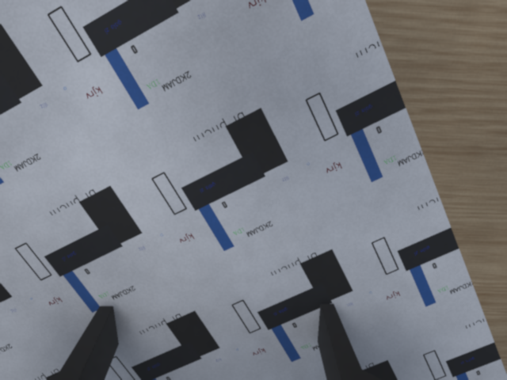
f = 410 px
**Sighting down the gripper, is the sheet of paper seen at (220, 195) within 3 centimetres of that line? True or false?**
false

